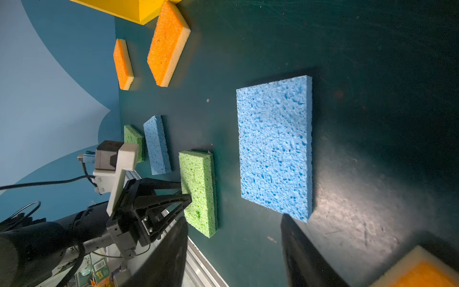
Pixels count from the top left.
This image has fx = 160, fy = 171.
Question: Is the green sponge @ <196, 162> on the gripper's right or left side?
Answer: Pretty sure it's left.

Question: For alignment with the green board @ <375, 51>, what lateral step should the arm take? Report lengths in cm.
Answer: That's 10.5 centimeters to the right.

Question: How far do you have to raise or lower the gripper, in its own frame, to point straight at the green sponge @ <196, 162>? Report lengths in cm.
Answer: You'd move 6.0 centimeters down.

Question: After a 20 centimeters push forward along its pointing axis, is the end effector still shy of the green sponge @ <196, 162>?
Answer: no

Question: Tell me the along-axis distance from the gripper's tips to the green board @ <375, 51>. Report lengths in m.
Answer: 0.064 meters forward.

